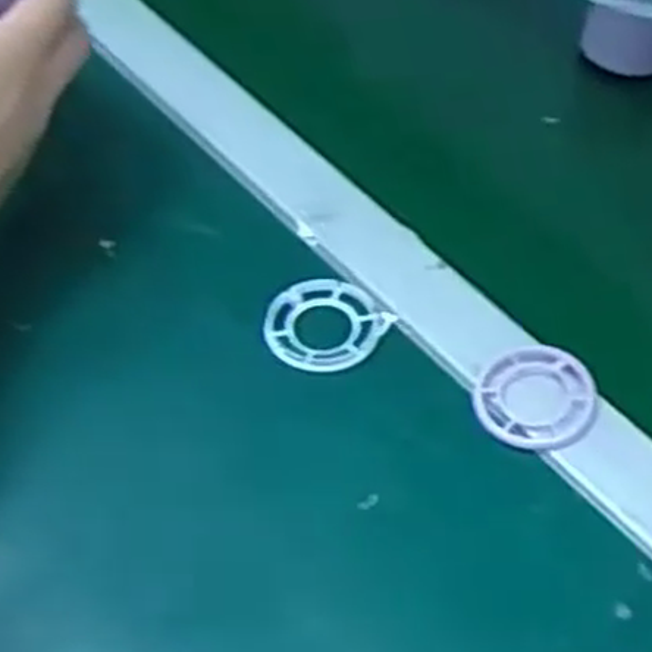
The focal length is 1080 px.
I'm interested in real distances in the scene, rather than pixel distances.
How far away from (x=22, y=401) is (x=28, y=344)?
0.031m

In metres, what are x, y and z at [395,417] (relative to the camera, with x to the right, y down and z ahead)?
(0.031, 0.041, 0.481)

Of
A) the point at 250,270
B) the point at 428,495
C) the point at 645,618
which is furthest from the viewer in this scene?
the point at 250,270

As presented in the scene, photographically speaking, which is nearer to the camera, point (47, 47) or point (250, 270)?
point (47, 47)

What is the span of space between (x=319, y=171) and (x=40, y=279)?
0.154m

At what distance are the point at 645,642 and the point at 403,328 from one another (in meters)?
0.186

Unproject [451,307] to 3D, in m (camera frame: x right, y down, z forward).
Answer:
(0.061, -0.009, 0.520)

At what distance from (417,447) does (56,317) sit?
0.178 meters

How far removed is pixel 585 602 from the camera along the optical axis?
41.7cm

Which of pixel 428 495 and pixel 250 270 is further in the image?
pixel 250 270

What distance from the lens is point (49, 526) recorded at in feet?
1.464

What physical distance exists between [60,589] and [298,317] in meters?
0.165

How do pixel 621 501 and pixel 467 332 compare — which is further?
pixel 467 332

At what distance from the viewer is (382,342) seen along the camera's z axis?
510 millimetres

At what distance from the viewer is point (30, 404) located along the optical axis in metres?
0.477

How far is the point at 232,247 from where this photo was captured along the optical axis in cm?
56.4

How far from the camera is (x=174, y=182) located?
1.942 feet

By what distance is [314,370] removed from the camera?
49.8 cm

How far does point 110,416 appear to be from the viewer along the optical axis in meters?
0.484

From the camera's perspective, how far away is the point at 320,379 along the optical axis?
1.629ft

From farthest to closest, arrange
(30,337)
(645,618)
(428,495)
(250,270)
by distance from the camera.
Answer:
(250,270) → (30,337) → (428,495) → (645,618)

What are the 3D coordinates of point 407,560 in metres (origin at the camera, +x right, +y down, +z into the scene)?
(0.033, 0.094, 0.429)

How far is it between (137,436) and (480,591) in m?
0.165
